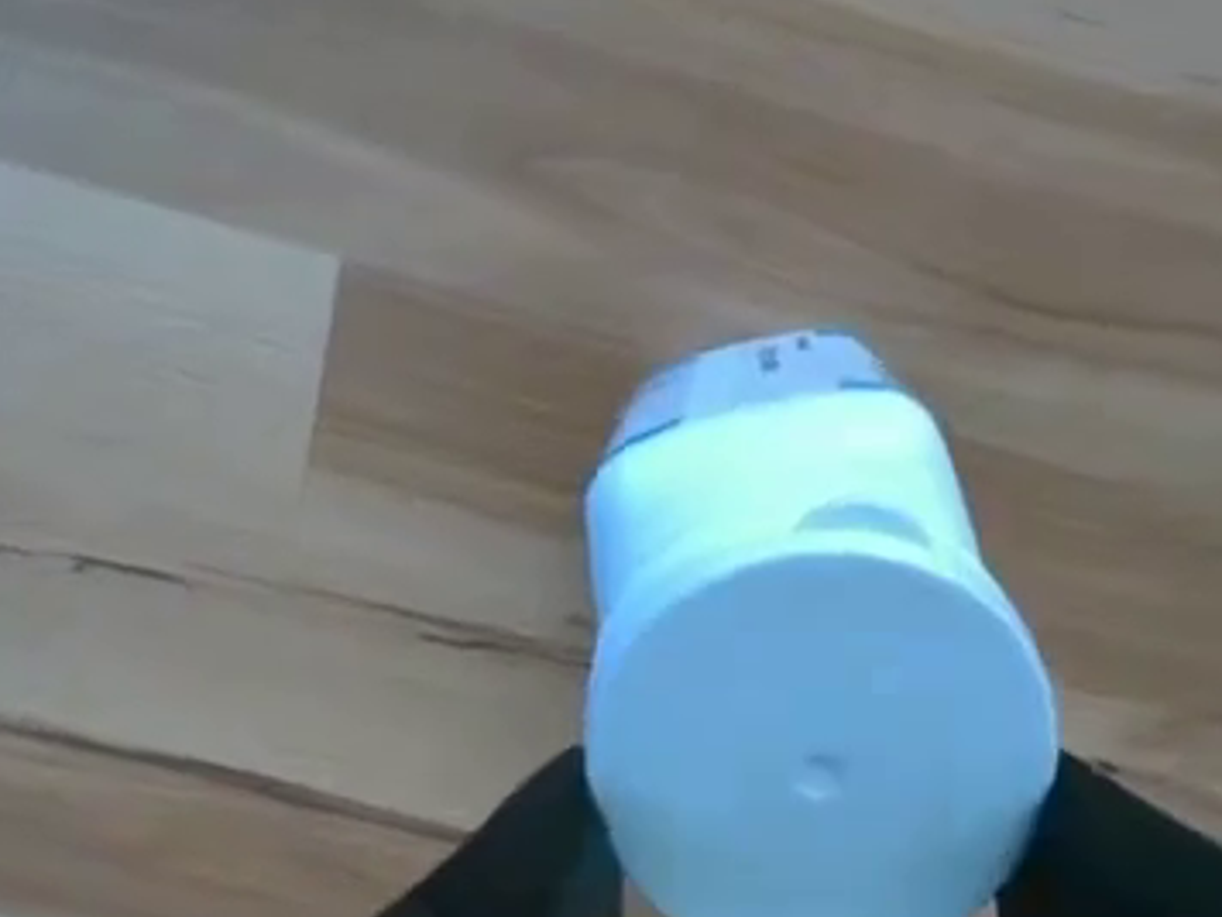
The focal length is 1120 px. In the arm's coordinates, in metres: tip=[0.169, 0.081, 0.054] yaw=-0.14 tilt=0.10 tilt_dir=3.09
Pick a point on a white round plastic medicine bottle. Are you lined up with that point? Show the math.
White round plastic medicine bottle: at (818, 705)
Going straight down, the gripper lands at: (811, 790)
Gap right in the image: about 0.000 m
Gap up in the image: about 0.016 m
Image right, in the arm's axes = (cos(yaw), sin(yaw)) = (cos(-0.14), sin(-0.14)) = (0.990, -0.140)
Image up, in the arm's axes = (-sin(yaw), cos(yaw)) = (0.140, 0.990)
Move = gap right * image right + gap up * image up = 0.000 * (0.990, -0.140) + 0.016 * (0.140, 0.990) = (0.002, 0.016) m
Goal = tip + move = (0.169, 0.081) + (0.002, 0.016) = (0.171, 0.097) m
Length of the move = sqrt(0.002^2 + 0.016^2) = 0.016 m
Lined up (within 0.02 m)? 0.016 < 0.02, so yes
